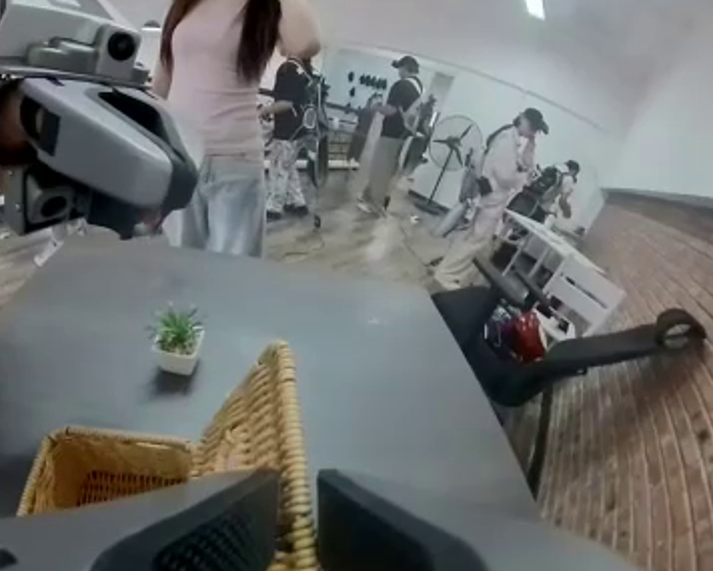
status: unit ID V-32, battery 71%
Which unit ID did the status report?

The reported unit ID is V-32.

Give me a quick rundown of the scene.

The gripper is over a grey table with a woven basket-like item and a little plant in a white pot. Someone in a pink top stands at the far side of the table, with part of another device at the upper left. Several more people and a large standing fan are further back in the room.

Tell me the distance from the viewpoint to pixel (503,243).

Approximately 128.0 inches.

Can you see whether the small potted plant near (177,335) or the box near (79,457) is farther from the camera?

The small potted plant is deeper.

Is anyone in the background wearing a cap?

Yes, some of the people in the background are wearing dark caps.

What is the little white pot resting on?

The white pot is on the grey table.

